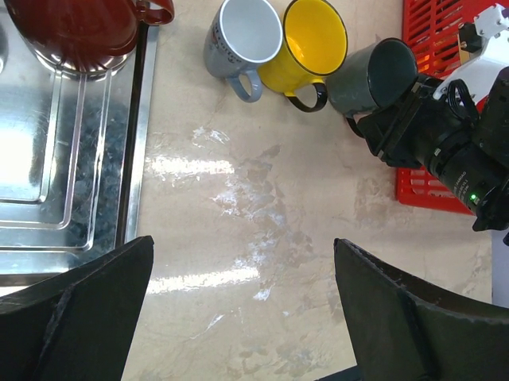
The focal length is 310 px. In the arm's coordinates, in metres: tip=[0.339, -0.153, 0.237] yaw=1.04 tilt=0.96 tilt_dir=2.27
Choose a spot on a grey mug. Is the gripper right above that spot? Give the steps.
Grey mug: at (246, 36)
Spot straight below the gripper: (163, 221)
Offset right in the picture ≈ 0.065 m
Offset up in the picture ≈ 0.189 m
Picture right, in the arm's axes = (cos(yaw), sin(yaw)) = (cos(1.04), sin(1.04)) = (0.506, 0.862)
Picture up, in the arm's axes = (-sin(yaw), cos(yaw)) = (-0.862, 0.506)
Move = offset right · picture right + offset up · picture up = 0.065 · (0.506, 0.862) + 0.189 · (-0.862, 0.506) = (-0.130, 0.152) m
Goal = tip + move = (0.339, -0.153) + (-0.130, 0.152) = (0.209, -0.001) m
Distance to move = √((-0.130)² + 0.152²) = 0.200 m
Lined up (within 0.02 m)? 0.200 ≥ 0.02, so no
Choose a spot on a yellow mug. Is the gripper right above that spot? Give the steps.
Yellow mug: at (314, 40)
Spot straight below the gripper: (163, 221)
Offset right in the picture ≈ 0.171 m
Offset up in the picture ≈ 0.226 m
Picture right, in the arm's axes = (cos(yaw), sin(yaw)) = (cos(1.04), sin(1.04)) = (0.506, 0.862)
Picture up, in the arm's axes = (-sin(yaw), cos(yaw)) = (-0.862, 0.506)
Move = offset right · picture right + offset up · picture up = 0.171 · (0.506, 0.862) + 0.226 · (-0.862, 0.506) = (-0.108, 0.262) m
Goal = tip + move = (0.339, -0.153) + (-0.108, 0.262) = (0.231, 0.109) m
Distance to move = √((-0.108)² + 0.262²) = 0.283 m
Lined up (within 0.02 m)? 0.283 ≥ 0.02, so no
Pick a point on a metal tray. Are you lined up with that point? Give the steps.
Metal tray: at (48, 199)
Spot straight below the gripper: (163, 221)
Offset right in the picture ≈ -0.110 m
Offset up in the picture ≈ 0.024 m
Picture right, in the arm's axes = (cos(yaw), sin(yaw)) = (cos(1.04), sin(1.04)) = (0.506, 0.862)
Picture up, in the arm's axes = (-sin(yaw), cos(yaw)) = (-0.862, 0.506)
Move = offset right · picture right + offset up · picture up = -0.110 · (0.506, 0.862) + 0.024 · (-0.862, 0.506) = (-0.076, -0.083) m
Goal = tip + move = (0.339, -0.153) + (-0.076, -0.083) = (0.263, -0.236) m
Distance to move = √((-0.076)² + (-0.083)²) = 0.113 m
Lined up (within 0.02 m)? 0.113 ≥ 0.02, so no
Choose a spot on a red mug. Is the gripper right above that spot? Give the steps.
Red mug: at (75, 28)
Spot straight below the gripper: (163, 221)
Offset right in the picture ≈ -0.086 m
Offset up in the picture ≈ 0.166 m
Picture right, in the arm's axes = (cos(yaw), sin(yaw)) = (cos(1.04), sin(1.04)) = (0.506, 0.862)
Picture up, in the arm's axes = (-sin(yaw), cos(yaw)) = (-0.862, 0.506)
Move = offset right · picture right + offset up · picture up = -0.086 · (0.506, 0.862) + 0.166 · (-0.862, 0.506) = (-0.187, 0.010) m
Goal = tip + move = (0.339, -0.153) + (-0.187, 0.010) = (0.152, -0.143) m
Distance to move = √((-0.187)² + 0.010²) = 0.187 m
Lined up (within 0.02 m)? 0.187 ≥ 0.02, so no
